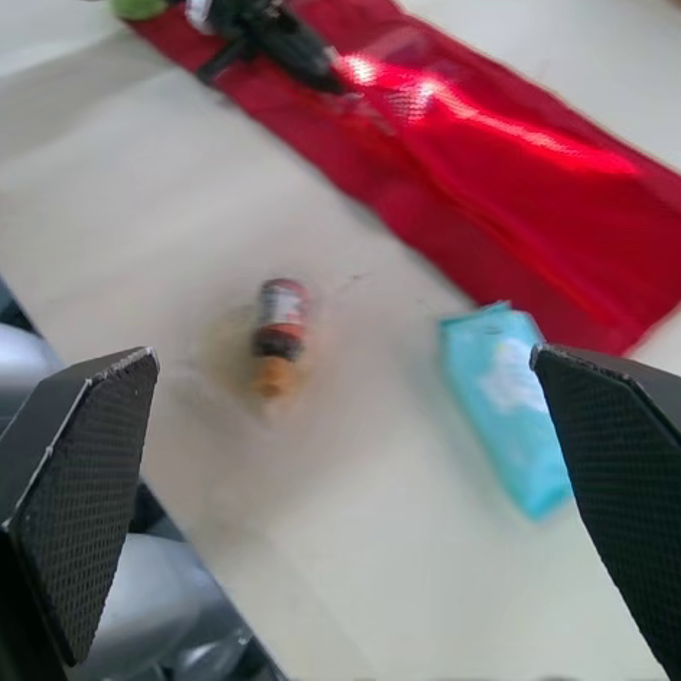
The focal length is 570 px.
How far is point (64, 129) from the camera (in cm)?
39.4
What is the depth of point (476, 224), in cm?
32.5
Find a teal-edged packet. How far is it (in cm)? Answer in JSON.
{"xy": [488, 342], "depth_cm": 27.2}
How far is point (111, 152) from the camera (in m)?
0.379
